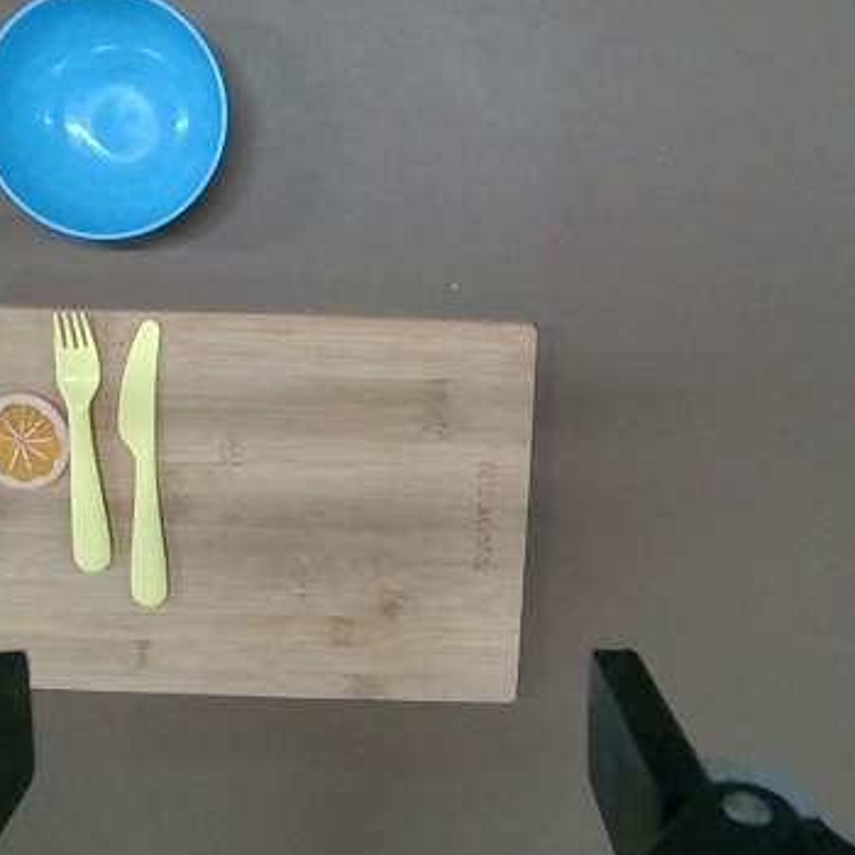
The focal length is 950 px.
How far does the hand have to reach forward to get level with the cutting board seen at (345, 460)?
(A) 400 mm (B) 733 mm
A
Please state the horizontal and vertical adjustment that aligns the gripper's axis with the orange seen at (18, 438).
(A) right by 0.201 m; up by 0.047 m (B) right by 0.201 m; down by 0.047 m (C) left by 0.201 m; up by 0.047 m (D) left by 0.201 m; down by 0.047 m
D
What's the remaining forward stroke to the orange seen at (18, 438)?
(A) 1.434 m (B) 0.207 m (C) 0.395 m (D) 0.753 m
C
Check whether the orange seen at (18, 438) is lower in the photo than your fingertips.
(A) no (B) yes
A
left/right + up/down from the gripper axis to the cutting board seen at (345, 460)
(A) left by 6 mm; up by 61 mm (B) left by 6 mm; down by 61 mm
B
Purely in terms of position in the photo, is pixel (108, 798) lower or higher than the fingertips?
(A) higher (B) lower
B
